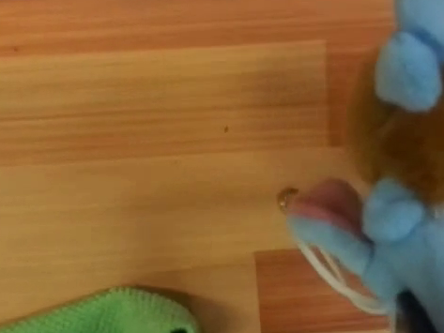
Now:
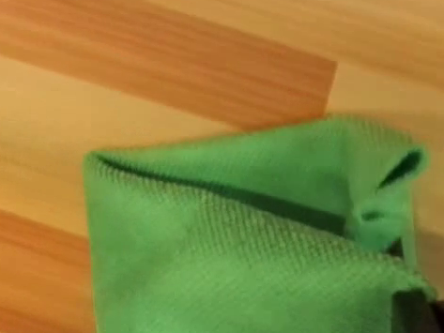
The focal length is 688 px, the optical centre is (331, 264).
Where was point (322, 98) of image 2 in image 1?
out of view
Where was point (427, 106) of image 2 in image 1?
out of view
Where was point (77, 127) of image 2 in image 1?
out of view
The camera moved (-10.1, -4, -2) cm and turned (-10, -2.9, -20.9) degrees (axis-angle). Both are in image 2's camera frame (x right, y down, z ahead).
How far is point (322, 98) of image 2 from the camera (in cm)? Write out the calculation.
Match in image 1: out of view, so can't triangulate
Estimated depth: about 21.9 cm
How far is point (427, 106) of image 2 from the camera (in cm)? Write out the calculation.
Match in image 1: out of view, so can't triangulate
Estimated depth: about 21.5 cm
